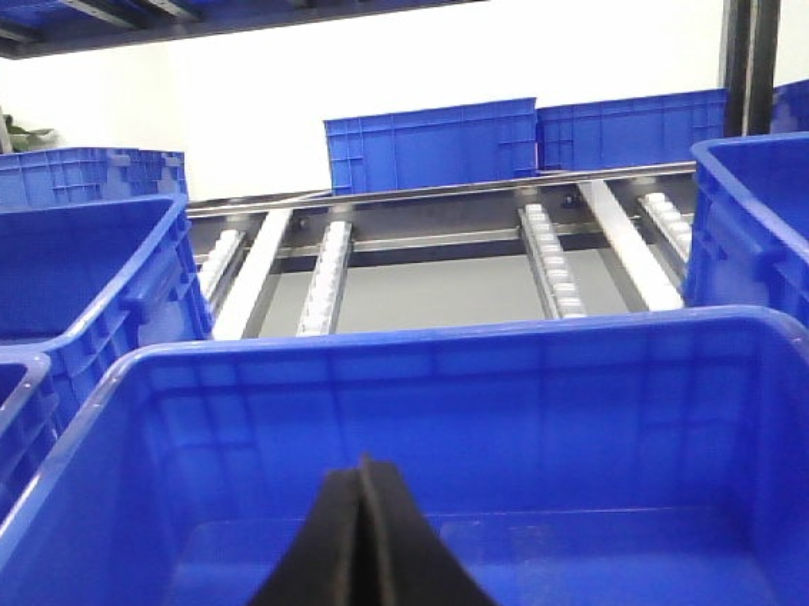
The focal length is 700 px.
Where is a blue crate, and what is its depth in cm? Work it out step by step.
Pixel: (468, 143)
Edge pixels: (330, 159), (533, 136)
Apparent size = √((533 - 330)² + (159 - 136)²) = 204 px
True size ≈ 42.0 cm
Distance = focal length × true size / apparent size = 700 × 42.0 / 204 = 144.1 cm
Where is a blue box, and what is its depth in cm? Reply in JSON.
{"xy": [635, 132], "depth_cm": 174.2}
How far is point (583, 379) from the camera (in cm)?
46.4
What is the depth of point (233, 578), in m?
0.51
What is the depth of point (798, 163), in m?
0.71
